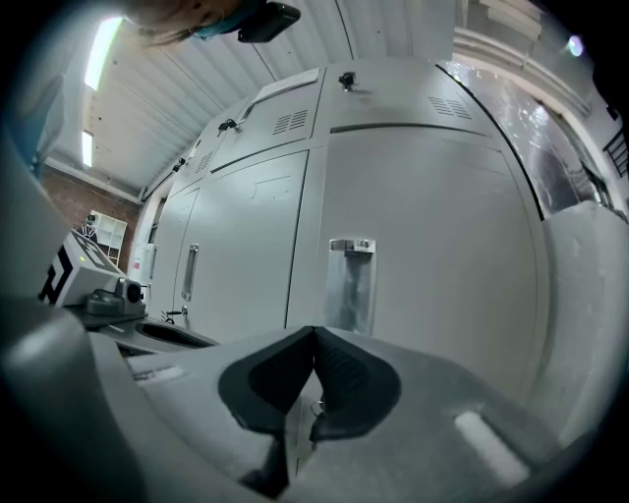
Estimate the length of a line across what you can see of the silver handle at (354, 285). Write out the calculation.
True size ≈ 4.5 cm
Opposite edges: (326, 283), (373, 287)
Size in pixels = √((373 − 326)² + (287 − 283)²) = 47 px
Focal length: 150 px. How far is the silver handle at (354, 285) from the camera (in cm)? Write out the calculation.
Depth = focal length × true size ÷ size in pixels = 150 × 4.5 ÷ 47 = 14.4 cm
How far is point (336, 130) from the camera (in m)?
0.187
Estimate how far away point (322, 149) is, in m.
0.188
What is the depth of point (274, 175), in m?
0.206
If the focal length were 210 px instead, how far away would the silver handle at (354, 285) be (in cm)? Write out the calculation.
Depth = focal length × true size ÷ size in pixels = 210 × 4.5 ÷ 47 = 20.1 cm
